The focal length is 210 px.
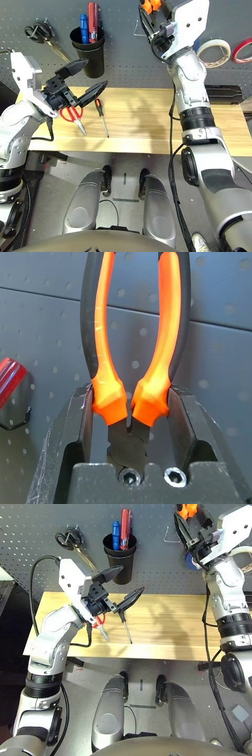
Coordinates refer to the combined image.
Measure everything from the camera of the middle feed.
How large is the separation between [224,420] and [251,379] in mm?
30

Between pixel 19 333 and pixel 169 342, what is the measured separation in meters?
0.16

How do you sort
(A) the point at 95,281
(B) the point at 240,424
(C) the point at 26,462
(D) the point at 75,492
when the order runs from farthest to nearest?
(C) the point at 26,462
(B) the point at 240,424
(A) the point at 95,281
(D) the point at 75,492

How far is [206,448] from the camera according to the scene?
8.8 cm

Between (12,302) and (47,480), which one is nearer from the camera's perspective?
(47,480)

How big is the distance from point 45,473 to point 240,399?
0.12m

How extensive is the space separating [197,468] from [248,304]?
10.6cm

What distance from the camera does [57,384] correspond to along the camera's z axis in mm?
189

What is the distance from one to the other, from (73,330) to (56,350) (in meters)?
0.03

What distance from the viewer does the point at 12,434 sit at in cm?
22.2

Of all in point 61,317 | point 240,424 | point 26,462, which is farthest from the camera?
point 26,462

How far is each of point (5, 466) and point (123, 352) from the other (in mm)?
201

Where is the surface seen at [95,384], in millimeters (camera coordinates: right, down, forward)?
(-18, 3, 118)

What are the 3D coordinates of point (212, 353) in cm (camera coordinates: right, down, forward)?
(5.5, -1.6, 13.7)

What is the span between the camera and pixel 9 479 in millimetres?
234

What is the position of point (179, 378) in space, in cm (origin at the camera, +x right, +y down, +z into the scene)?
(3.7, 0.0, 14.7)

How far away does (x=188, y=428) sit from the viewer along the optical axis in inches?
3.74

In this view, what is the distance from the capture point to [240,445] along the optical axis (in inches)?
5.40

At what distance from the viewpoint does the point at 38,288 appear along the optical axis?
0.18 metres

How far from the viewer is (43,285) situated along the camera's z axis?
18.2 cm

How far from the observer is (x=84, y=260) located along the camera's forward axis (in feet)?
0.54

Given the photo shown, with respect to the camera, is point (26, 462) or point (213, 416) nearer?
point (213, 416)
